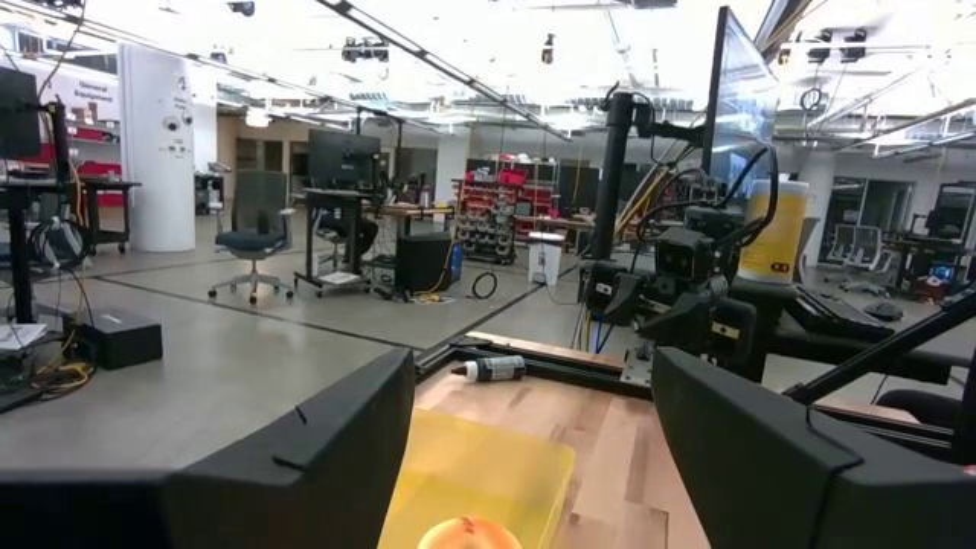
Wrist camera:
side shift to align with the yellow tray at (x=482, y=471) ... left: 0.021 metres
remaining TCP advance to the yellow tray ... 0.302 metres
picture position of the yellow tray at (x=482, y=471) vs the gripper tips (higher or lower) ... lower
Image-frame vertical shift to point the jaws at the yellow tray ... down
